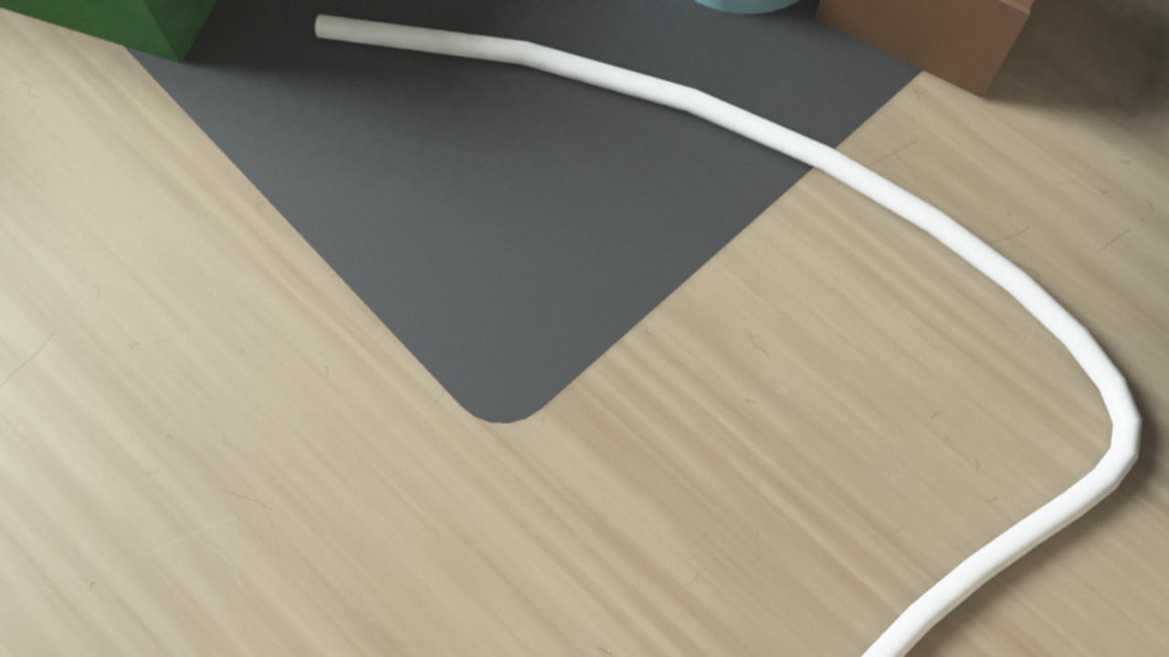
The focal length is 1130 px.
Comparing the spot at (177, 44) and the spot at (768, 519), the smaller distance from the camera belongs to the spot at (768, 519).
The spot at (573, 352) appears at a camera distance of 0.271 metres.
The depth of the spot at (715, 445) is 0.263 metres.
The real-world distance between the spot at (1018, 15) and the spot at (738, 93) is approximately 0.070 metres.
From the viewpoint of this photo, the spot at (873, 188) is 0.280 metres away.
